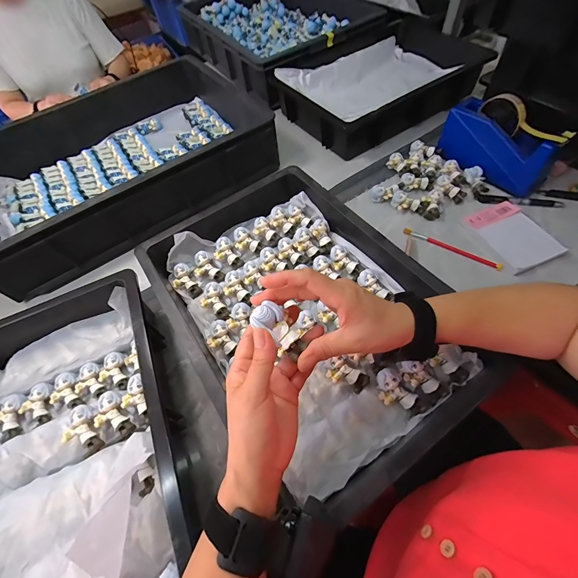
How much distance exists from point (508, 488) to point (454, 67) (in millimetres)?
787

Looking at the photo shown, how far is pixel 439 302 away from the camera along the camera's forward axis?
11.61 inches

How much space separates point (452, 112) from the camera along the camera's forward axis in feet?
1.779

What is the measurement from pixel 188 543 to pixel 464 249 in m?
0.531

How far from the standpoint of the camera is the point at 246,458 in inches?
8.76

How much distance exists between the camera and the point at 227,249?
504mm

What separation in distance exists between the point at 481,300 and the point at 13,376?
0.617 meters

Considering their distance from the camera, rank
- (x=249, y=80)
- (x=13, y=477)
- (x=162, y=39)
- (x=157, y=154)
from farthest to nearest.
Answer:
(x=162, y=39), (x=249, y=80), (x=157, y=154), (x=13, y=477)

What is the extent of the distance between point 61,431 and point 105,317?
0.528 feet

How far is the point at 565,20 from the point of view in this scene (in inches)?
15.44

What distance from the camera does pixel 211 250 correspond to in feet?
1.691

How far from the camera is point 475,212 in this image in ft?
1.690

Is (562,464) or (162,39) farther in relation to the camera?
(162,39)

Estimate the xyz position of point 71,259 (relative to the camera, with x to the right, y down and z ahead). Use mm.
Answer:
(-386, -53, 528)

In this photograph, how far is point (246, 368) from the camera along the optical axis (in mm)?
262

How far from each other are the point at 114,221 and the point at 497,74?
74.0 cm

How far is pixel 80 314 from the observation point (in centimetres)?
45.6

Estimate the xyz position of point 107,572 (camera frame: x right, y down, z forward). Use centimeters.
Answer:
(-14.6, 22.9, 23.9)

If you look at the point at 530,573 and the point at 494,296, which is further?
the point at 494,296

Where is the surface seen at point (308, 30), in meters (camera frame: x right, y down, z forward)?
(0.055, -0.725, 0.832)

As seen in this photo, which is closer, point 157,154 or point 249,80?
point 157,154

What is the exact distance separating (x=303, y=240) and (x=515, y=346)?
314 mm

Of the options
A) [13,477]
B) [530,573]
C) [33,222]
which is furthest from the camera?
[33,222]
